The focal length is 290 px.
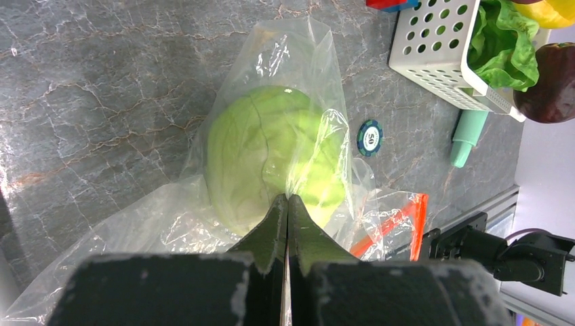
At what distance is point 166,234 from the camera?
204 mm

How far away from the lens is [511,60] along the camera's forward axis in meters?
0.251

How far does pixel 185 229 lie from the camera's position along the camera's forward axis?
0.210 meters

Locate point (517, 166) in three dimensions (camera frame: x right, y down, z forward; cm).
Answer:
(53.7, 0.6, 69.1)

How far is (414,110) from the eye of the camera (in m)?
0.364

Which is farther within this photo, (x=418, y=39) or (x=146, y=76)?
(x=418, y=39)

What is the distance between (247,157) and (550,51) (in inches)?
14.02

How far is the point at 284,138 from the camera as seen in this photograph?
0.499 feet

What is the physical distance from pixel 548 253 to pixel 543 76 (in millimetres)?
252

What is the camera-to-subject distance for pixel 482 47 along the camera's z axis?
0.916ft

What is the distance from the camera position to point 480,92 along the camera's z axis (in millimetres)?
278

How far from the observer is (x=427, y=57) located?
275 mm

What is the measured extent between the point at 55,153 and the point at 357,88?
9.74 inches

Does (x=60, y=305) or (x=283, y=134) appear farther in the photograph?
(x=283, y=134)

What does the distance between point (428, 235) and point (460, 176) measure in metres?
0.117

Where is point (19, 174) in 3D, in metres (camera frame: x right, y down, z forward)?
(-0.144, 0.005, 0.153)

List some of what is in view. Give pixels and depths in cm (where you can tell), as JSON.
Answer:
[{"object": "clear crinkly zip-top bag", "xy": [298, 61]}, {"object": "pale green toy cabbage", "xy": [264, 149], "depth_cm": 15.0}]

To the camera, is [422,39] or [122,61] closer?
[122,61]
